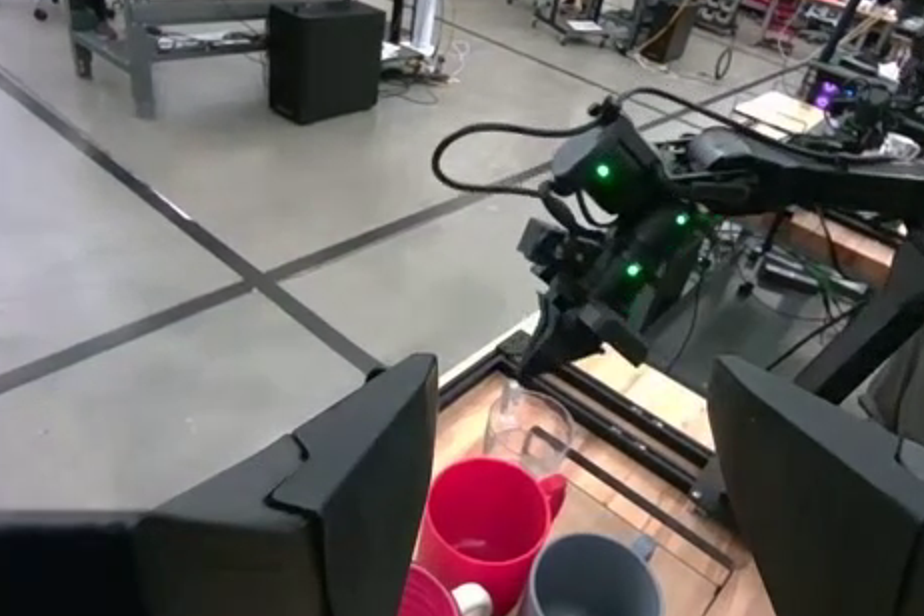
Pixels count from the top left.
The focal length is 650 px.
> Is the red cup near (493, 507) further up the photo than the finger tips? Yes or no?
No.
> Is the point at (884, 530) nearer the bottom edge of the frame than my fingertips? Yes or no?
Yes.
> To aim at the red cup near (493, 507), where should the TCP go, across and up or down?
Translate 3.6 cm left and 27.2 cm down.
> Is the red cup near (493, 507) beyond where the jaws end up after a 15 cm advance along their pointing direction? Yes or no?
yes
